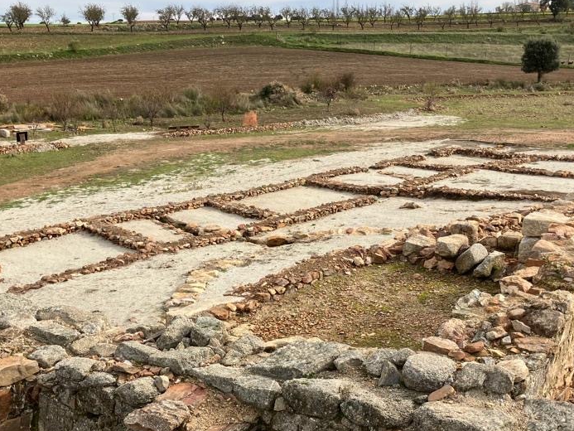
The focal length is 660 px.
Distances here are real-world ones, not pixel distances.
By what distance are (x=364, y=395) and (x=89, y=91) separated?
122 ft

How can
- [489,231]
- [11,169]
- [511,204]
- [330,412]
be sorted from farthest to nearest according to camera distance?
[11,169] > [511,204] > [489,231] > [330,412]

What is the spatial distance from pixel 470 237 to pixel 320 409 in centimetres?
681

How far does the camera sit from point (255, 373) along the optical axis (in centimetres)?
491

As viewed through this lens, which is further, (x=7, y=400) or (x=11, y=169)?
(x=11, y=169)

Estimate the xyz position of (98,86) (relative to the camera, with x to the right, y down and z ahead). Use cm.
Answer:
(-1180, -802, 4207)

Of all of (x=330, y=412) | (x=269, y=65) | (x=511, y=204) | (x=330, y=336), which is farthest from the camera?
(x=269, y=65)

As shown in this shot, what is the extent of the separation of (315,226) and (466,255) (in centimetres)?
442

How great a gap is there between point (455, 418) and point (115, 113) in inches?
1089

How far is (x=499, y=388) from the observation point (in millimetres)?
4509

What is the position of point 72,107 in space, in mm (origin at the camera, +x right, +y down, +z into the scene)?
(-9541, -4788, 29902)

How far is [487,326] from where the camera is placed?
586 cm

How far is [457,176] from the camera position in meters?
17.2

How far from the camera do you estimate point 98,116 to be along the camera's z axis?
29.5 m

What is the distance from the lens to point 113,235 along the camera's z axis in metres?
12.4

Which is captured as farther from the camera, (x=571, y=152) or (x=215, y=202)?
(x=571, y=152)

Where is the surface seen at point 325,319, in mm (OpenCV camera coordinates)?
(451, 1207, 7649)

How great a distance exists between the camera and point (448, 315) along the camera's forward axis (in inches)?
294

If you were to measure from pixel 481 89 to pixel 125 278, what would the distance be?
33996 millimetres

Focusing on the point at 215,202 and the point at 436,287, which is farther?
the point at 215,202

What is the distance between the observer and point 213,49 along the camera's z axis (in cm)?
6645

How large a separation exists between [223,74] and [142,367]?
147 ft

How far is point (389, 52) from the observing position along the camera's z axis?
6152 cm
